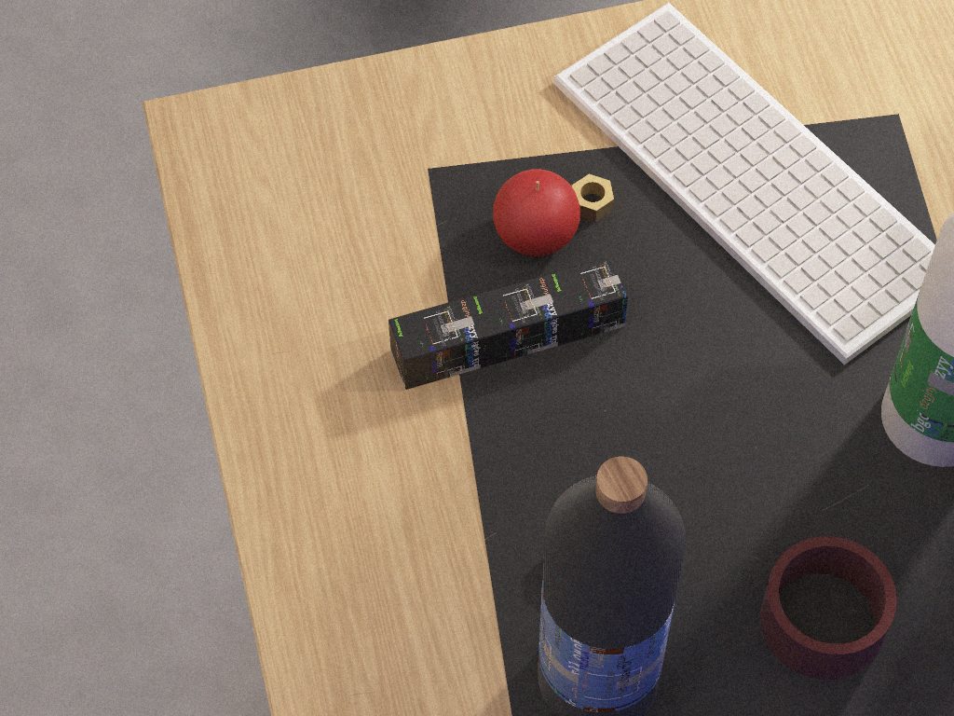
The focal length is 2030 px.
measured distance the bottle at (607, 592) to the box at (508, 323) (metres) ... 0.37
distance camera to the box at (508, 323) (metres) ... 1.57
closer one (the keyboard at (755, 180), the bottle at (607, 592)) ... bottle
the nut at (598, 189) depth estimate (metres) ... 1.68
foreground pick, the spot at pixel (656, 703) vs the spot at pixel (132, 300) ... spot at pixel (656, 703)
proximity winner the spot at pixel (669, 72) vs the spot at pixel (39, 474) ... spot at pixel (669, 72)
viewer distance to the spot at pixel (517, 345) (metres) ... 1.59
